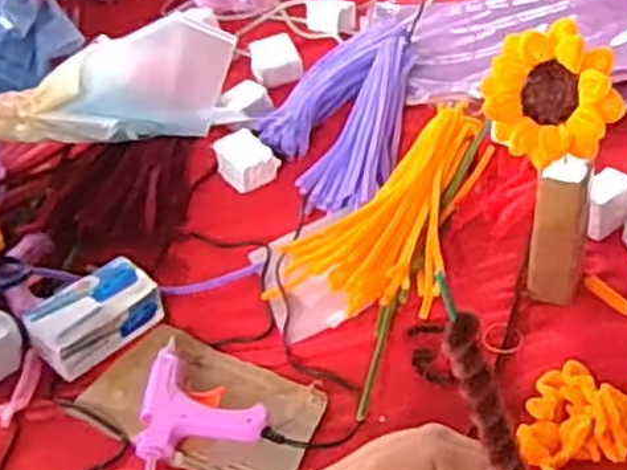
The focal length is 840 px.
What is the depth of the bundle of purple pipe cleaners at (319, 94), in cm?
101.3
